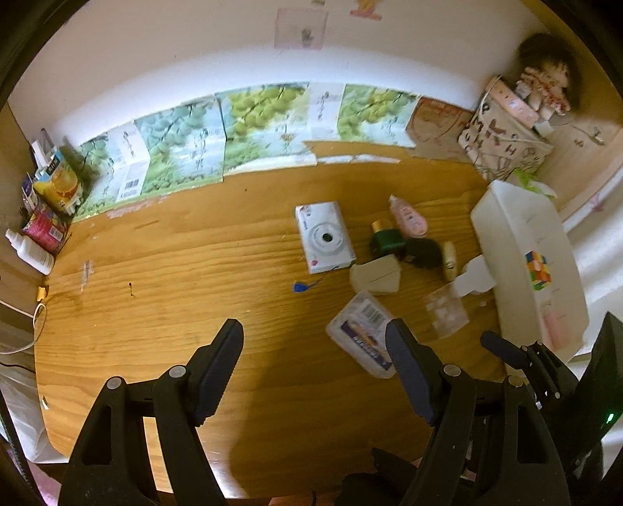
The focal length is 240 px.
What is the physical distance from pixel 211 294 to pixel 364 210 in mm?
237

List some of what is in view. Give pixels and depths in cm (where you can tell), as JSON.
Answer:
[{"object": "white cable", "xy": [34, 317]}, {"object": "patterned bag", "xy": [502, 144]}, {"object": "white bottle", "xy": [33, 253]}, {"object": "labelled box", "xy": [364, 331], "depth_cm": 23.3}]

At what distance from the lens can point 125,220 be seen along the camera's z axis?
0.973 feet

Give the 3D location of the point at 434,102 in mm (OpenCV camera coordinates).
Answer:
(250, -322, 361)

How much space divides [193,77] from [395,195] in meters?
0.372

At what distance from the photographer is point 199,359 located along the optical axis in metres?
0.079

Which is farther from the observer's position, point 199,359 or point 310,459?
point 310,459

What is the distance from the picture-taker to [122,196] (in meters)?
0.315

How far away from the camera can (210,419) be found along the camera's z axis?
207mm

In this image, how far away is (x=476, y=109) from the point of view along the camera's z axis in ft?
1.208

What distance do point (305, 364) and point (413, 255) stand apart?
0.187m

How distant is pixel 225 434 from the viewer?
202 millimetres

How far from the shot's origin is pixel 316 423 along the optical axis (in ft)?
0.718

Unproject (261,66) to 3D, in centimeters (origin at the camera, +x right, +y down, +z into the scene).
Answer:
(-7.5, -29.1, 26.7)

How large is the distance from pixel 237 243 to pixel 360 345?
19.4cm

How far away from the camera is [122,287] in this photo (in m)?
0.255

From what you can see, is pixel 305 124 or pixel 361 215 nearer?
pixel 361 215

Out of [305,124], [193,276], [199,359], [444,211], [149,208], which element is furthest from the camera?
[305,124]
